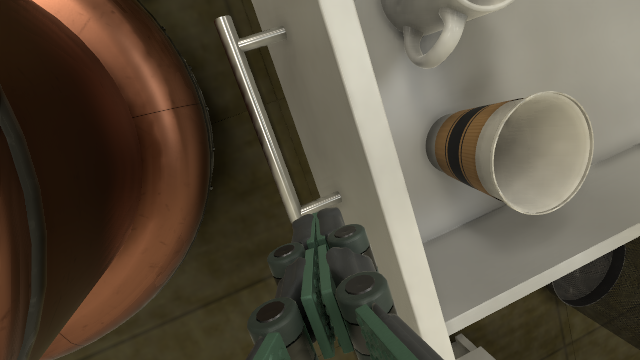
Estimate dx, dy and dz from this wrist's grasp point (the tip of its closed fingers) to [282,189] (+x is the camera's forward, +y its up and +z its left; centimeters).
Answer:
(10.1, 2.5, 3.0)

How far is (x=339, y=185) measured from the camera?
274mm

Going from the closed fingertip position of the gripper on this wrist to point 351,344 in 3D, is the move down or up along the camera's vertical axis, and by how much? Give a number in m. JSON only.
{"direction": "down", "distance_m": 0.021}

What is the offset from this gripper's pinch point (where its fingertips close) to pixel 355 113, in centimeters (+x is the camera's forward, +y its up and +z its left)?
(1.9, 6.6, -1.7)

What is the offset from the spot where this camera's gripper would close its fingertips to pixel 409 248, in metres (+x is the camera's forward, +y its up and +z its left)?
(0.041, -0.008, -0.050)

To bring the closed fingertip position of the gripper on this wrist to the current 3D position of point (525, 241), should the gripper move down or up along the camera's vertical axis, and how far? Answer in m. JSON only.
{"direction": "down", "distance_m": 0.023}

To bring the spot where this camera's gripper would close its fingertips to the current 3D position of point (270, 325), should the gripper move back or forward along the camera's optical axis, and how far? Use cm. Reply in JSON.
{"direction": "back", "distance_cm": 6.6}

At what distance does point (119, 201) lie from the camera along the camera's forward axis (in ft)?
1.038

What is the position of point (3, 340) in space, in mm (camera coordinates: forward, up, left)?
(158, -70, 138)

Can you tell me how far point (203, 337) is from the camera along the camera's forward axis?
26.01 inches

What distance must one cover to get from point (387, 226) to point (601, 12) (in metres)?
0.383

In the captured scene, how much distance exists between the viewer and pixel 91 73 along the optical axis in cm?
31.3

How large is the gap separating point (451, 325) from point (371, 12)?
268 mm

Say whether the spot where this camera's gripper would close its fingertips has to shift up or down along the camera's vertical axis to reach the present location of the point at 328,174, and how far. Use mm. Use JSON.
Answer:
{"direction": "up", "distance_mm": 36}

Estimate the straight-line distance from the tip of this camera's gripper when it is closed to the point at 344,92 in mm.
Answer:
80

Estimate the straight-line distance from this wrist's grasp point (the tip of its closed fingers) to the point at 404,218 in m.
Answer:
0.060

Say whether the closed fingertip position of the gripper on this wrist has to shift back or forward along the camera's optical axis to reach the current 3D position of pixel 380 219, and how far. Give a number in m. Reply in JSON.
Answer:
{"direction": "forward", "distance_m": 0.042}

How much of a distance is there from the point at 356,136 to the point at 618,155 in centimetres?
40.1

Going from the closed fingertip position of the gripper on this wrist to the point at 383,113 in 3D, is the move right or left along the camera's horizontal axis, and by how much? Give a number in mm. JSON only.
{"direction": "right", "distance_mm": 32}

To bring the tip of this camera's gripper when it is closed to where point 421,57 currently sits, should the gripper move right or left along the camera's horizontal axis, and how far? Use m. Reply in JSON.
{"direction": "right", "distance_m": 0.077}
